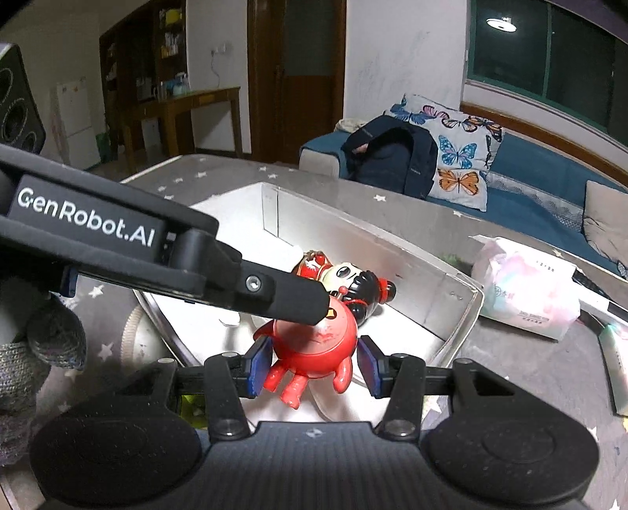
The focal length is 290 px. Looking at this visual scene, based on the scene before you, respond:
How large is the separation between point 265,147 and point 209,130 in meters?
0.658

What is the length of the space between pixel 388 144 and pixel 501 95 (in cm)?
133.2

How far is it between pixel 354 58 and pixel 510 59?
4.245ft

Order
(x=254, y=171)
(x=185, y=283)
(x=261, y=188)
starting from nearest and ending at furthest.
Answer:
1. (x=185, y=283)
2. (x=261, y=188)
3. (x=254, y=171)

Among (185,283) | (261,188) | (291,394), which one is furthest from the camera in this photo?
(261,188)

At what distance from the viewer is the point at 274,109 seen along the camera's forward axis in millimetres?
2266

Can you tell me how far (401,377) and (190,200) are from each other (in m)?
0.488

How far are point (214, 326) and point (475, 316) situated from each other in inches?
8.65

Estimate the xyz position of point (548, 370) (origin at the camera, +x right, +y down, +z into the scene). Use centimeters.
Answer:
(23.4, 9.8, 20.7)

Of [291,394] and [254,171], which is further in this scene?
[254,171]

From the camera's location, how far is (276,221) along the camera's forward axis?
0.354m

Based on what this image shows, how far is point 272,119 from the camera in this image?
2318mm

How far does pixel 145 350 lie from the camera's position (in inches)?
9.18

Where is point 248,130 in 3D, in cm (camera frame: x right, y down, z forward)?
(-57.7, -124.3, 230.3)

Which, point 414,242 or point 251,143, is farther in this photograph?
point 251,143

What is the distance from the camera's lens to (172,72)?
237.3 cm

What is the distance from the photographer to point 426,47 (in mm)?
1300

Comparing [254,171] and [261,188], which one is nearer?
[261,188]

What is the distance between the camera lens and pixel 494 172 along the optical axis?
1.374 metres

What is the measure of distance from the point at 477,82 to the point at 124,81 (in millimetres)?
4245

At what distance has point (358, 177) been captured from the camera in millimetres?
1229

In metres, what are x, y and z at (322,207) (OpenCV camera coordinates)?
(0.009, -0.066, 0.294)

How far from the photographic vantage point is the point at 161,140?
3418 mm
